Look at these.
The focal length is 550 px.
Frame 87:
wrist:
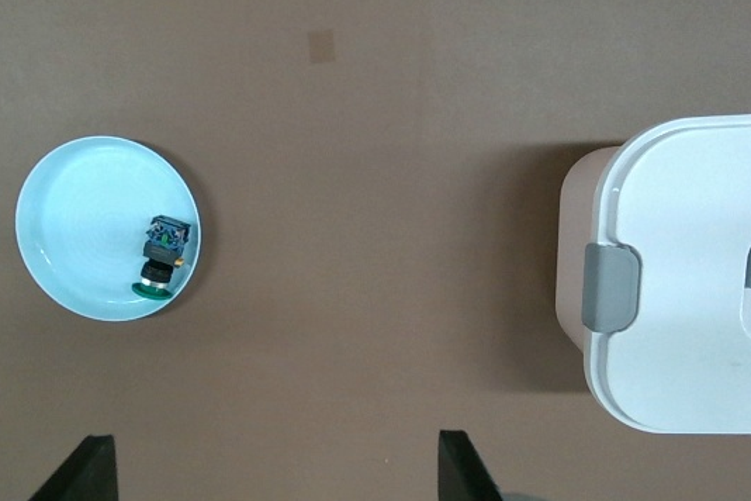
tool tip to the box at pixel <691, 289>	36.2 centimeters
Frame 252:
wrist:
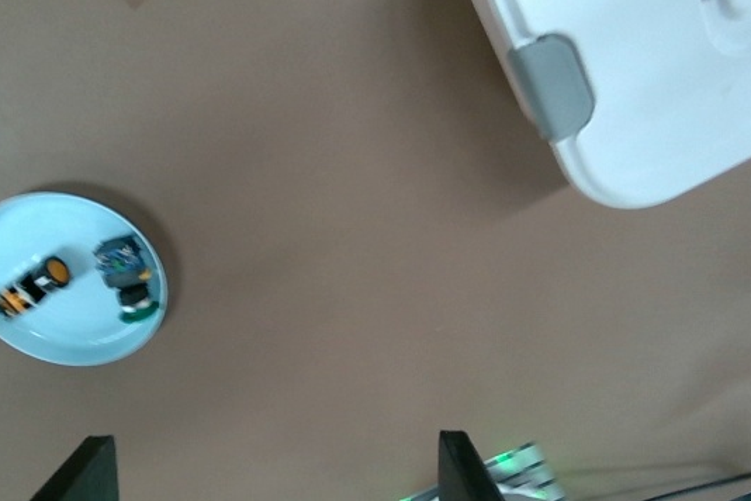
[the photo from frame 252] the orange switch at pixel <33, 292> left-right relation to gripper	left
